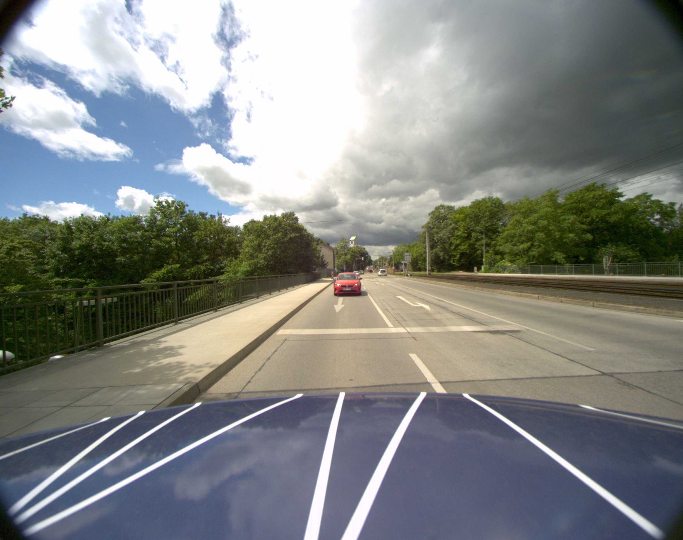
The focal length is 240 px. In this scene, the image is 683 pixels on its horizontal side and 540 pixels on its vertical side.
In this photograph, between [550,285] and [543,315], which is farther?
[550,285]

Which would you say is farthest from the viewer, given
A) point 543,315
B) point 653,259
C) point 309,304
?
point 653,259

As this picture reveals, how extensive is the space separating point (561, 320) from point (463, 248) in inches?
2002

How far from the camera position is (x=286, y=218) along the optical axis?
30.2 metres

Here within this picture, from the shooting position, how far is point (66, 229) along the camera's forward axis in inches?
1121

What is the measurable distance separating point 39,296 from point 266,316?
13348 millimetres

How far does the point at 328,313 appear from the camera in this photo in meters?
9.50

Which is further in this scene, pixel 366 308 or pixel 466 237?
pixel 466 237

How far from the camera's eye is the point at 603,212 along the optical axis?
3454 cm

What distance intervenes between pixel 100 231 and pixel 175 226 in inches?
323

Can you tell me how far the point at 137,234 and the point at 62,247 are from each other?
7607 mm

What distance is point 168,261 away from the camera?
110 ft

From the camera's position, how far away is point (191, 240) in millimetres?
33121

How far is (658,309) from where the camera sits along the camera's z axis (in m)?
7.43

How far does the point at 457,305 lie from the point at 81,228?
133 ft

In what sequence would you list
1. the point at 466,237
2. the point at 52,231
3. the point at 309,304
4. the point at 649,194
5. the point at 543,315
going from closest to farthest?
the point at 543,315, the point at 309,304, the point at 52,231, the point at 649,194, the point at 466,237

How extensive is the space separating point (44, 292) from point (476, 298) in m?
23.3

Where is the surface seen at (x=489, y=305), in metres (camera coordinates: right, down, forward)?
(6.40, 1.43, 10.48)

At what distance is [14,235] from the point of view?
30.0 metres

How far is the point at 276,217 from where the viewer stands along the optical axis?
28119 millimetres

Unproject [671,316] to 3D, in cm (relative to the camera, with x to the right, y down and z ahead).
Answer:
(911, 122, 664)

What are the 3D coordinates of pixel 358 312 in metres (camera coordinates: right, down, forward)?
(0.67, 1.65, 10.10)

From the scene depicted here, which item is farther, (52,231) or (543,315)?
(52,231)
